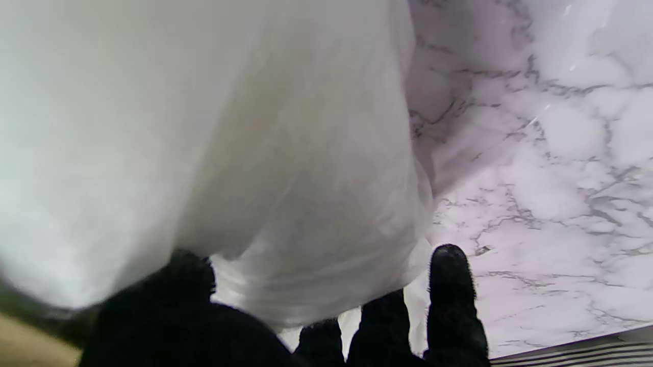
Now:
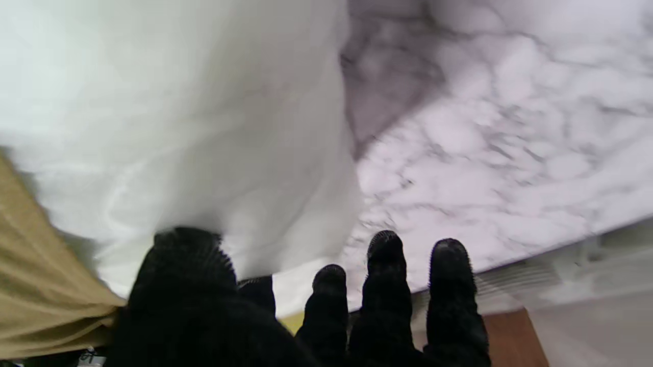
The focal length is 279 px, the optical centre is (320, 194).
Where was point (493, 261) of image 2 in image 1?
[578, 335]
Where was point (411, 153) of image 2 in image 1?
[492, 217]
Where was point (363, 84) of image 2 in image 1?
[442, 145]
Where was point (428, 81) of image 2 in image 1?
[522, 140]
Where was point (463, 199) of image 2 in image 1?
[550, 268]
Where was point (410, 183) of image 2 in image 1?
[486, 250]
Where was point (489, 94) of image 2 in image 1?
[600, 154]
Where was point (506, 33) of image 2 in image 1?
[631, 85]
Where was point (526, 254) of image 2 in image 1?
[621, 328]
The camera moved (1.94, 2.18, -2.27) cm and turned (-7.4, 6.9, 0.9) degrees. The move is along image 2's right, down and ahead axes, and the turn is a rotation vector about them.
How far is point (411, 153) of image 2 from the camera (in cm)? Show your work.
Same point in image 1: (492, 217)
Lens distortion: small
Corrected for the turn = (492, 217) rotated by (7.4, -6.9, -0.9) degrees = (448, 178)
Parallax in x = 448 − 411 = 37 px
Pixels from centre = 448 − 320 = 128 px
Depth = (focal length × move right − pixels from centre × move ahead) / parallax = (279 × 1.94 − 128 × (-2.27)) / 37 = (541.26 − (-290.56)) / 37 = 831.82 / 37 = 22.5 cm
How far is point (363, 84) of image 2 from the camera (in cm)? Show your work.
Same point in image 1: (442, 145)
Lens distortion: small
Corrected for the turn = (442, 145) rotated by (7.4, -6.9, -0.9) degrees = (406, 108)
Parallax in x = 406 − 363 = 43 px
Pixels from centre = 406 − 320 = 86 px
Depth = (focal length × move right − pixels from centre × move ahead) / parallax = (279 × 1.94 − 86 × (-2.27)) / 43 = (541.26 − (-195.22)) / 43 = 736.48 / 43 = 17.1 cm
